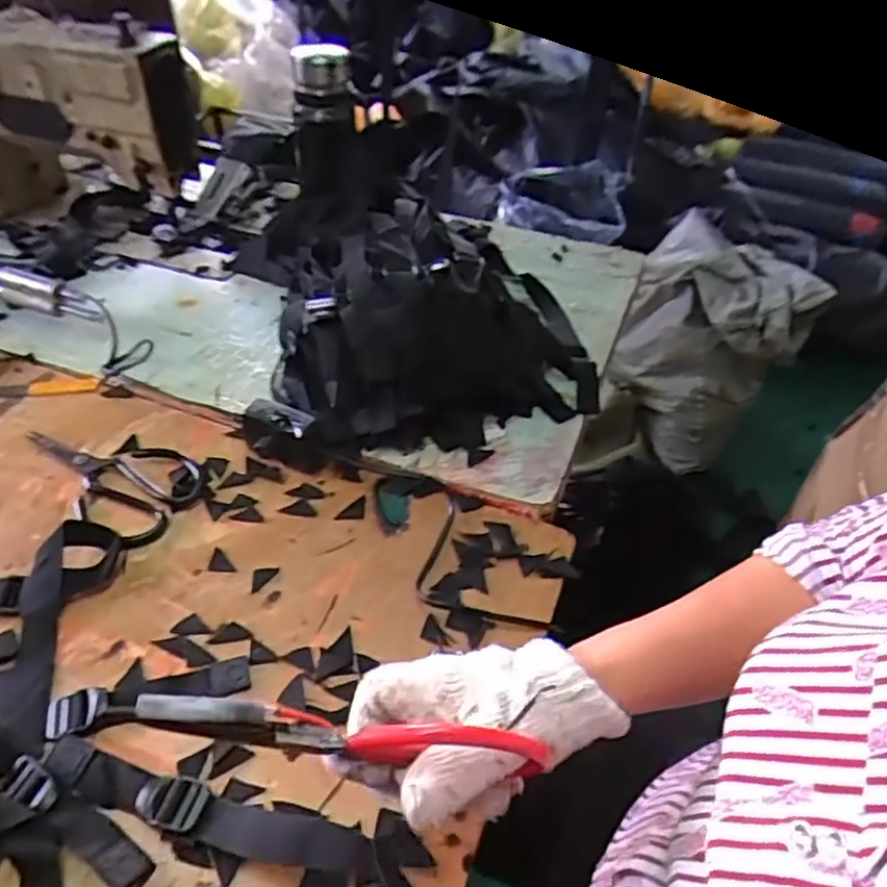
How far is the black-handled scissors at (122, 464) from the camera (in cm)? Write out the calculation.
Edge pixels: (39, 448), (204, 467)
Actual size parallel to the image plane: about 15.1 cm
Apparent size = sqrt((204 - 39)^2 + (467 - 448)^2) = 166 px
Focal length: about 710 px
Distance from the camera = focal length * actual size / apparent size = 710 * 15.1 / 166 = 64.6 cm
